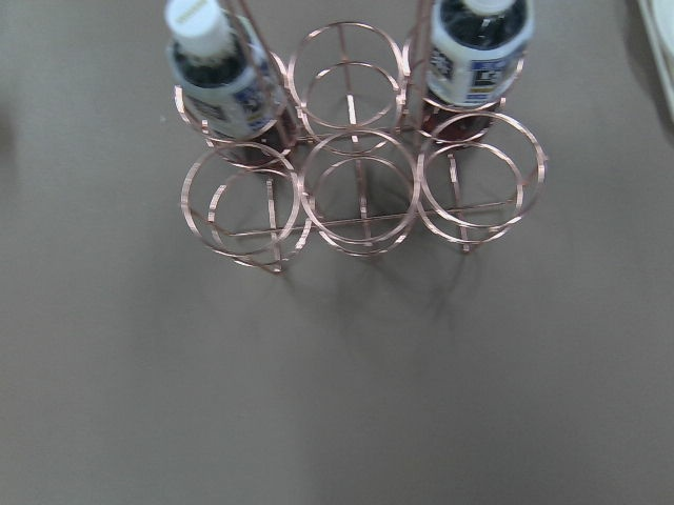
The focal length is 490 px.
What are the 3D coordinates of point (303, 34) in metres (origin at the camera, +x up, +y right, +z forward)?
(0.228, -0.035, 0.503)

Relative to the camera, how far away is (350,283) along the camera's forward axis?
0.455 metres

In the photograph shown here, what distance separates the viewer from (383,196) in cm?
46.7

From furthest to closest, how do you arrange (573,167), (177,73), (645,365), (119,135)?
1. (119,135)
2. (573,167)
3. (645,365)
4. (177,73)

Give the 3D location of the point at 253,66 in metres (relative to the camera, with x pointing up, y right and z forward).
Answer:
(0.118, -0.052, 0.305)

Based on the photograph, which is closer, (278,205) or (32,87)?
(278,205)

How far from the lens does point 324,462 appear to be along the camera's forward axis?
431mm

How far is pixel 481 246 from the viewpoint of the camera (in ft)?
1.478

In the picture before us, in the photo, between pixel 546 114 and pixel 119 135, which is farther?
pixel 119 135

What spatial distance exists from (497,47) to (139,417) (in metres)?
0.422

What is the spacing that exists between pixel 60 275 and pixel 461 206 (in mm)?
395

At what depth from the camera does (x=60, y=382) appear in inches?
18.27

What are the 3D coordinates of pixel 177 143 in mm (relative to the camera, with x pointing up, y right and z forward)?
(113, -162, 495)

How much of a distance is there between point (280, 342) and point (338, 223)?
12.3 cm

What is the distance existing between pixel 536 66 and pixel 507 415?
0.329 metres

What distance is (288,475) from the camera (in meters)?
0.432

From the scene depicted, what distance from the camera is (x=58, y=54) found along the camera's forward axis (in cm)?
52.4

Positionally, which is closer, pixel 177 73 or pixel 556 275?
pixel 177 73

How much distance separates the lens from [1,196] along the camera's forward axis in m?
0.503

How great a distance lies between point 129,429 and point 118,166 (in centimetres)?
25.7

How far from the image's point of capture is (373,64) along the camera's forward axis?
1.599 ft

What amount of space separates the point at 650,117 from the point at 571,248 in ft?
0.487

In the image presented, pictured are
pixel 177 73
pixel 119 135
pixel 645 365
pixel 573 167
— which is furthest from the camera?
pixel 119 135
